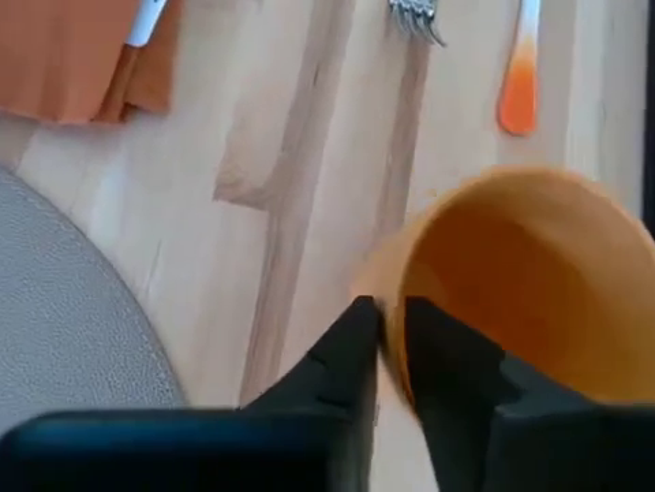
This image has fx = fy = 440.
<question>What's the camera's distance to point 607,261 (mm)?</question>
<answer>About 117 mm</answer>
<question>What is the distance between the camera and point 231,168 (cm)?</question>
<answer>About 19.8 cm</answer>
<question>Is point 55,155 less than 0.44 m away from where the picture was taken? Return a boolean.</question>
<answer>True</answer>
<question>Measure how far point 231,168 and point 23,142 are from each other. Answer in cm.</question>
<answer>About 8.2 cm</answer>
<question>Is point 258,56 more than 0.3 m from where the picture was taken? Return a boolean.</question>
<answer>False</answer>
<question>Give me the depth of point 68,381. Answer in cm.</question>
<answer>About 16.9 cm</answer>
